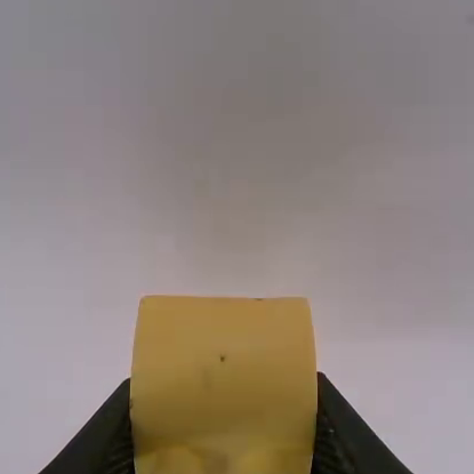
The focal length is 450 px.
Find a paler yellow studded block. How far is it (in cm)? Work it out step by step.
Position in the image: (225, 387)
Endpoints: (131, 402), (316, 402)
Size in pixels = 316 - 131 = 185 px
Real size: about 3.2 cm
Depth = focal length * real size / size in pixels = 450 * 3.2 / 185 = 7.8 cm
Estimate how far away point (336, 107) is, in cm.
11.6
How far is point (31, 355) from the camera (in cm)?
16.0
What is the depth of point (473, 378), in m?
0.15
